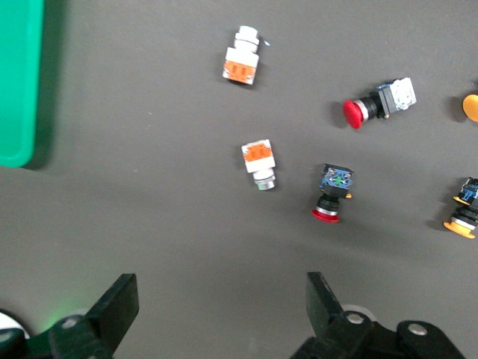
Question: How distant is the green tray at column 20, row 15 from the gripper fingertips?
Answer: 43.5 cm

